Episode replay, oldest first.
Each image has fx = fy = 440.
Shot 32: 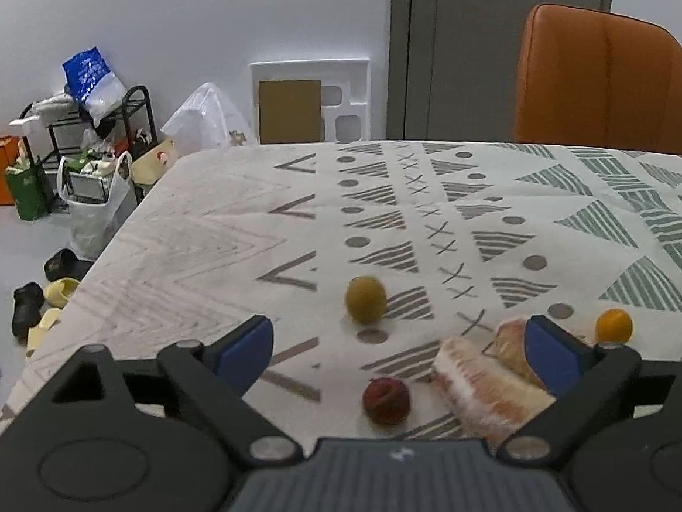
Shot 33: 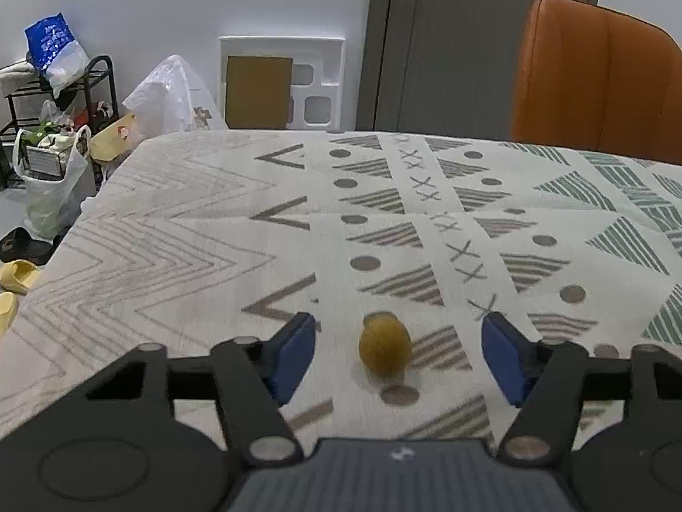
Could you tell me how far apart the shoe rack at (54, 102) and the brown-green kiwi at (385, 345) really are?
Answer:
68.7 inches or so.
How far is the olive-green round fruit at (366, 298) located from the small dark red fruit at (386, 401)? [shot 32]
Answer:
Roughly 2.7 inches in a straight line.
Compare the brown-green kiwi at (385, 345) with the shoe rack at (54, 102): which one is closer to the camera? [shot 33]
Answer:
The brown-green kiwi, I think.
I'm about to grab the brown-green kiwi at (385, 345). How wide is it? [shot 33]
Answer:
Roughly 0.9 inches.
